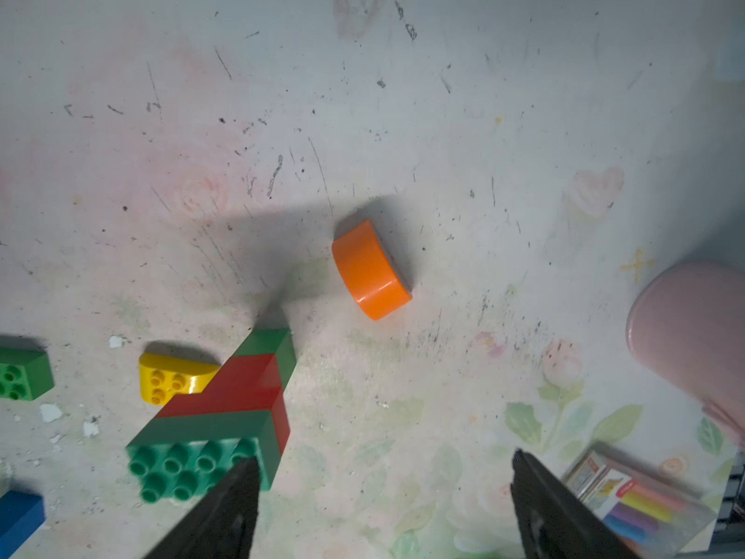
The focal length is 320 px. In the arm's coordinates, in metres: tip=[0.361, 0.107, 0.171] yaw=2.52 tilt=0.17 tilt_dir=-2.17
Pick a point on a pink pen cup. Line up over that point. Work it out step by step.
Pink pen cup: at (723, 348)
Where the gripper would land: (379, 310)
Offset right in the picture ≈ 0.216 m
Offset up in the picture ≈ -0.014 m
Picture right, in the arm's axes = (cos(yaw), sin(yaw)) = (cos(2.52), sin(2.52)) = (-0.813, 0.582)
Picture up, in the arm's axes = (-sin(yaw), cos(yaw)) = (-0.582, -0.813)
Move = offset right · picture right + offset up · picture up = 0.216 · (-0.813, 0.582) + (-0.014) · (-0.582, -0.813) = (-0.167, 0.137) m
New position = tip + move = (0.361, 0.107) + (-0.167, 0.137) = (0.194, 0.244) m
Length of the move = √((-0.167)² + 0.137²) = 0.216 m
Lined up before the move (within 0.02 m)? 0.216 ≥ 0.02, so no
